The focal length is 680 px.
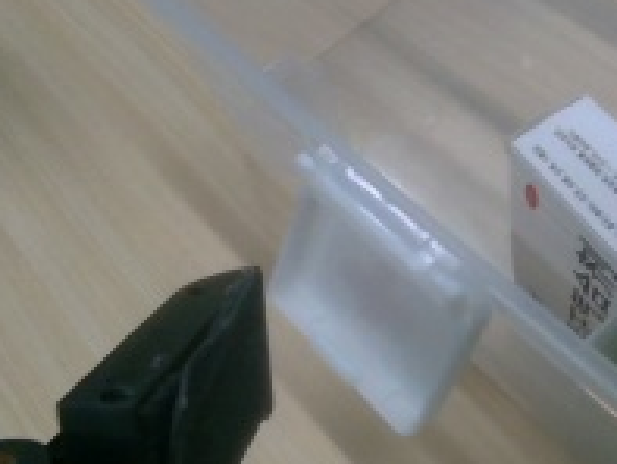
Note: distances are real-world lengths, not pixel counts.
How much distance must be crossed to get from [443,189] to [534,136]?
0.372 feet

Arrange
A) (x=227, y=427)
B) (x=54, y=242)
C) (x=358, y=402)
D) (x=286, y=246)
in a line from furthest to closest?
(x=54, y=242) → (x=358, y=402) → (x=286, y=246) → (x=227, y=427)

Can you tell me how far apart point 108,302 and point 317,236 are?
5.44 inches

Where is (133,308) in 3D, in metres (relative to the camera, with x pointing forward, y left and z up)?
(0.301, 0.070, -0.032)

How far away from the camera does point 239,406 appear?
89 millimetres

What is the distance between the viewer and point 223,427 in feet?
0.278

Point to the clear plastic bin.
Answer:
[258, 89]

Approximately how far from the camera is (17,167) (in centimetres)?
36.5

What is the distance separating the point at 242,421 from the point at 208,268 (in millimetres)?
213

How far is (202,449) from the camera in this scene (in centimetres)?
7.8

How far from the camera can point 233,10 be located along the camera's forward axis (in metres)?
0.383

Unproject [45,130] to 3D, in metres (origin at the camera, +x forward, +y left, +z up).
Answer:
(0.374, 0.127, 0.050)

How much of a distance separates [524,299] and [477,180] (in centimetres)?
14.3

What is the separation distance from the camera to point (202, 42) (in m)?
0.226

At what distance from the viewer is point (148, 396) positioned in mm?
70

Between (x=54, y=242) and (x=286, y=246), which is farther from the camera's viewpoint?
(x=54, y=242)

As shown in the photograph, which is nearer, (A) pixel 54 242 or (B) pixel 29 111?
(A) pixel 54 242

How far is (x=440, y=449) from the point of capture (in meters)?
0.231
